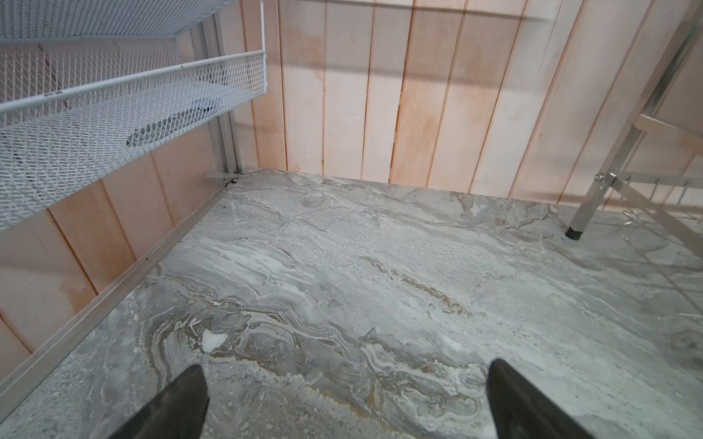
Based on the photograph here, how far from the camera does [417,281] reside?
0.30 m

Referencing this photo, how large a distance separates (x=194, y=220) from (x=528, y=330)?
0.39m

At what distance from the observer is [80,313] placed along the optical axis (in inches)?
9.72

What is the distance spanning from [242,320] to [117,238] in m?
0.18

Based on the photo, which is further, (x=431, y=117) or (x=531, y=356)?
(x=431, y=117)

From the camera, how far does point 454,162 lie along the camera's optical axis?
1.501 ft

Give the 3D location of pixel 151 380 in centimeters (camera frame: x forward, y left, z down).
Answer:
(20.5, 14.6, 10.9)

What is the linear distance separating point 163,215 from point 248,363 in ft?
0.78

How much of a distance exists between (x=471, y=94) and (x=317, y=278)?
12.99 inches

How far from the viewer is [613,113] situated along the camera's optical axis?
1.310 feet

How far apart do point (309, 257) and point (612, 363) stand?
285 mm

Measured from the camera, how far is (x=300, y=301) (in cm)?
26.9

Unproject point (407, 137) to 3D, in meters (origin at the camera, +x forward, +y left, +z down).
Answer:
(0.449, -0.088, -0.122)

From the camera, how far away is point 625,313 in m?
0.28

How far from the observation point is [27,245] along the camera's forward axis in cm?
24.1

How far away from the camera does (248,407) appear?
196 millimetres

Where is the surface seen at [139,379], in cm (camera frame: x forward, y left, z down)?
(20.6, 15.5, 10.9)

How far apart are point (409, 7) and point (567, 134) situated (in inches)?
11.27

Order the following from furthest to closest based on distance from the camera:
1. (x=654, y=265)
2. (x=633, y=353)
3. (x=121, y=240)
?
(x=654, y=265) > (x=121, y=240) > (x=633, y=353)

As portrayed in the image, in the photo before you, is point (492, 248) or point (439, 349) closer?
point (439, 349)

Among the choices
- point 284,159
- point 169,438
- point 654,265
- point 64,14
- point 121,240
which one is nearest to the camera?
point 169,438

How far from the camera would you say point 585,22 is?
0.36m

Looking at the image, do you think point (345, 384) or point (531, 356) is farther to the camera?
point (531, 356)
